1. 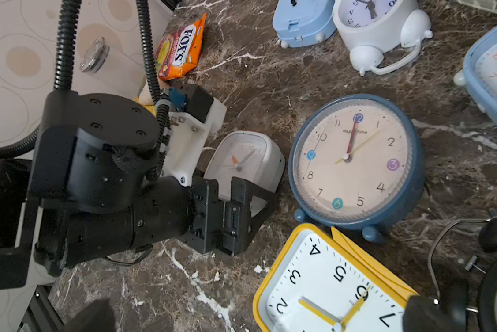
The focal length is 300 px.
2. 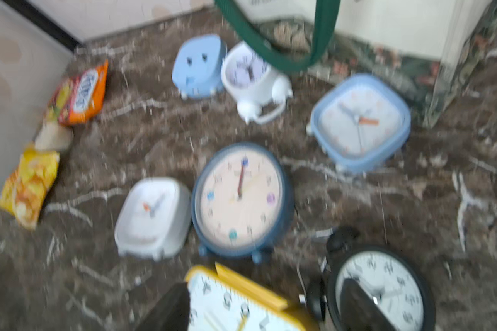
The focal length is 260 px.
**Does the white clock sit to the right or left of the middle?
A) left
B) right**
A

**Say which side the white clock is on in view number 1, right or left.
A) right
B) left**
A

